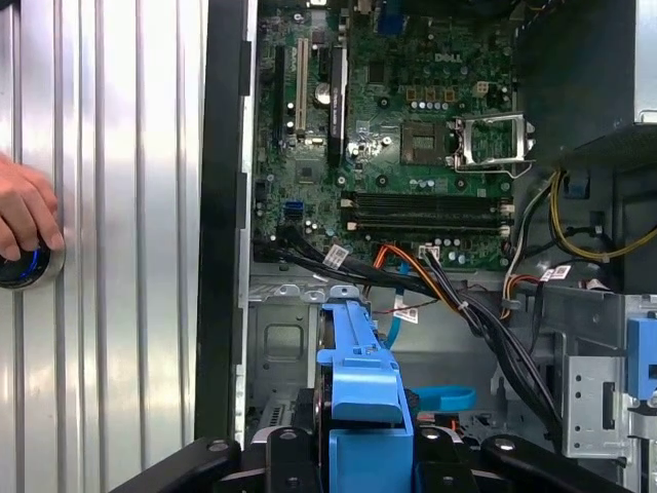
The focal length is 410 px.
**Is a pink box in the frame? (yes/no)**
no

**What's the z-distance of the spot at <603, 303> from the camera? In centimeters, please. Roughly is fine.**
About 26 centimetres from the camera.

**Compute the depth of the spot at <632, 402> in camera coordinates. In centimeters, please. Roughly is fine.**
The camera is 24 centimetres from the spot at <632, 402>.

